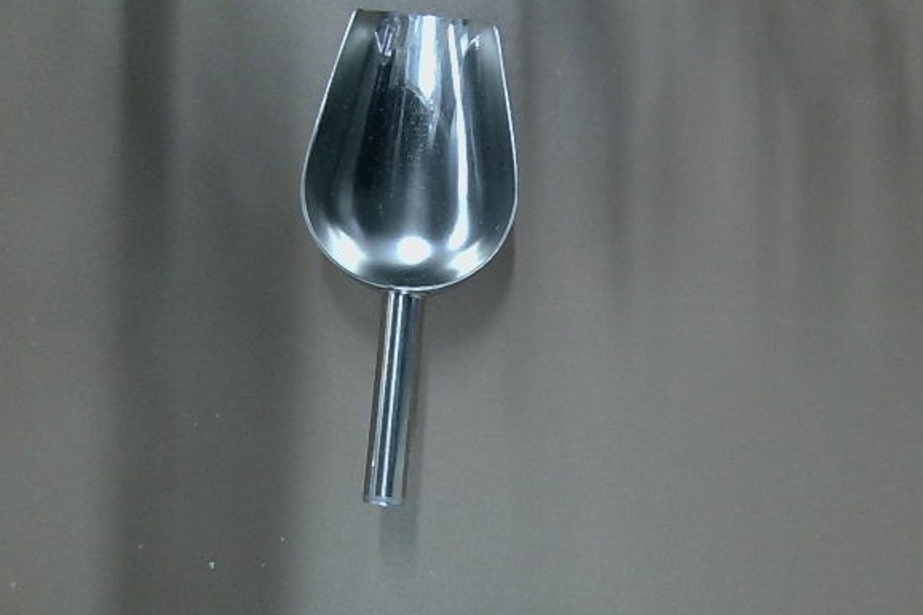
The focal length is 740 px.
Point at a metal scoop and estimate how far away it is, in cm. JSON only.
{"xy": [411, 160], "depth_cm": 34.9}
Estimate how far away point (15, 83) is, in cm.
36.1
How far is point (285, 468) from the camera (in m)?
0.372
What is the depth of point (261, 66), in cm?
36.8
